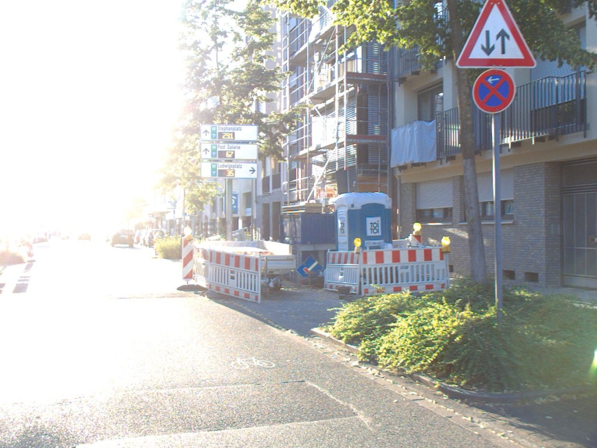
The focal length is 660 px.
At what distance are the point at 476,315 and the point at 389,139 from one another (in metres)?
16.1

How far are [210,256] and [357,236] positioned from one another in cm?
399

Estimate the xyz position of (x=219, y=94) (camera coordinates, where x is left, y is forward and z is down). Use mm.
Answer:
(2668, 22313, -4168)

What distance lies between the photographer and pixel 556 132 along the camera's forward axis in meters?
14.3

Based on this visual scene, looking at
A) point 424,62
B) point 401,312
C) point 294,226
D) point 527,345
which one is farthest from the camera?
point 294,226

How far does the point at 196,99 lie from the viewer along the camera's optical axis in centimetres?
2461

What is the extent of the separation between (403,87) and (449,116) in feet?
10.7

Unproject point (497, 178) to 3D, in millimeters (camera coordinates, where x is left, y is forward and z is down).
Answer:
(-5361, 17596, -1152)

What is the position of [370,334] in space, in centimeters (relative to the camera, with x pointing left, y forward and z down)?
(-93, 846, 137)

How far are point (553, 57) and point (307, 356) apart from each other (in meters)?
4.44

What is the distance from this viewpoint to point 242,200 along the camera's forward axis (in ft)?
150

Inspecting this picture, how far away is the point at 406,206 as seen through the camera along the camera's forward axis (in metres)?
22.3

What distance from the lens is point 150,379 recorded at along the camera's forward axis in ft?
22.6

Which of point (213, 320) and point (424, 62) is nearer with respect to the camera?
point (424, 62)

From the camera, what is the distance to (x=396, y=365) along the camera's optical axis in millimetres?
7175

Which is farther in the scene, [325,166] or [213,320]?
[325,166]

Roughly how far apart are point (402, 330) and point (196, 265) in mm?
10524

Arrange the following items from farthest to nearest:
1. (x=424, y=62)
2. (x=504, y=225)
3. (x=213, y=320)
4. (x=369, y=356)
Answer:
(x=504, y=225)
(x=213, y=320)
(x=424, y=62)
(x=369, y=356)

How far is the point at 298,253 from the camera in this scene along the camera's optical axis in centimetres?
1861

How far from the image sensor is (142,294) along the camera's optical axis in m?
15.5

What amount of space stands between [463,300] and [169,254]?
27032 mm

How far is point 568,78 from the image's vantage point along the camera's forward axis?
1494cm

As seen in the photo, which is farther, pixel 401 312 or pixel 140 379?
pixel 401 312
